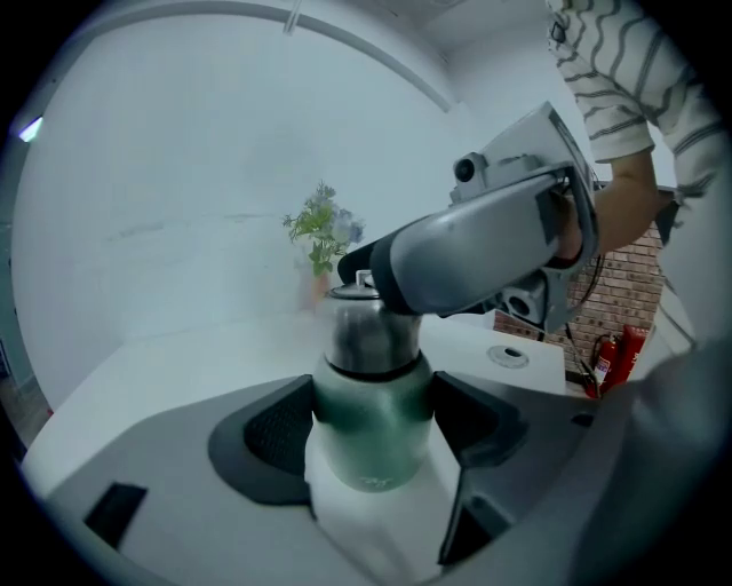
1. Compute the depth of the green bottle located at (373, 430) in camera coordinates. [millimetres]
Approx. 82 millimeters.
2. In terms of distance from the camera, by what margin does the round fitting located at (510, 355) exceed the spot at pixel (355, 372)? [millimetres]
Approx. 144 millimeters.
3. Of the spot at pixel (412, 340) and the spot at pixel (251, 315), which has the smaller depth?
The spot at pixel (412, 340).
